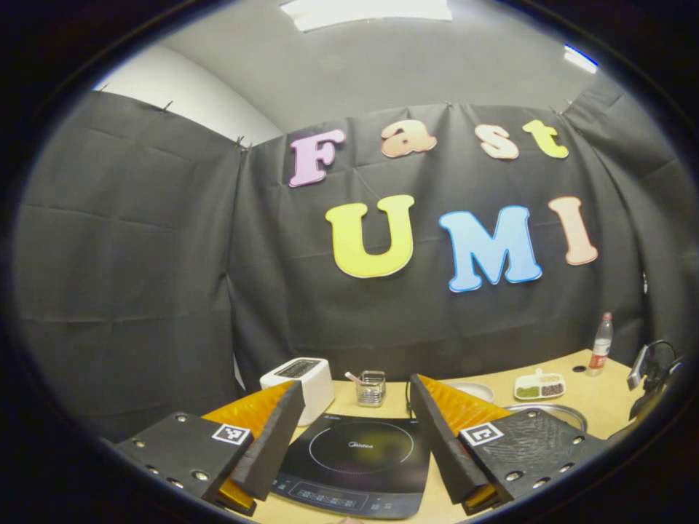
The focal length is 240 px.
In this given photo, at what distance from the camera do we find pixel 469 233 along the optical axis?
2.523 feet

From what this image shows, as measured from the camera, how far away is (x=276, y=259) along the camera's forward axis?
1005 mm

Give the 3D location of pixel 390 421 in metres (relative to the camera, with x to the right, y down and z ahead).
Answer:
(0.093, 0.430, 0.423)

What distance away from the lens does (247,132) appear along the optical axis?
70.15 inches

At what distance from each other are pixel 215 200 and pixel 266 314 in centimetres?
71.8

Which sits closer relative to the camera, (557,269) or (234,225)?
(557,269)

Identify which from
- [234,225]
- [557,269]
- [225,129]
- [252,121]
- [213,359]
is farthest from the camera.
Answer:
[252,121]

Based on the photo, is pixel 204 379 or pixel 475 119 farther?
pixel 475 119

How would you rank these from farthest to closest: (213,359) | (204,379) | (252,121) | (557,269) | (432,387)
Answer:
(252,121) → (213,359) → (204,379) → (557,269) → (432,387)

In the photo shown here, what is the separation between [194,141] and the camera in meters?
0.914

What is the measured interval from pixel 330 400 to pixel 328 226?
29.19 inches

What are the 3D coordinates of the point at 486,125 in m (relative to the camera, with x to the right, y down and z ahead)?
(0.650, -0.758, 0.792)

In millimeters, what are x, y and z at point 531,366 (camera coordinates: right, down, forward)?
(686, 447, 591)

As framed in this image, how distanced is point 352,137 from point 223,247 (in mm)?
900

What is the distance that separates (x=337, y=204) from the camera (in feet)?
3.143

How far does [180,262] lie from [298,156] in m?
0.830

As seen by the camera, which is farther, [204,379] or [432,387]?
[204,379]

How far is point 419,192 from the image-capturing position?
2.810ft

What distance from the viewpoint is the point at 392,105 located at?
6.532 feet

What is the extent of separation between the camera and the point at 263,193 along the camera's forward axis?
3.669ft

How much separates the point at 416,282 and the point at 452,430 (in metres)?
0.760

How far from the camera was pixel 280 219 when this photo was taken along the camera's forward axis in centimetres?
103.6

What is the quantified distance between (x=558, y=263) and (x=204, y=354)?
1509mm
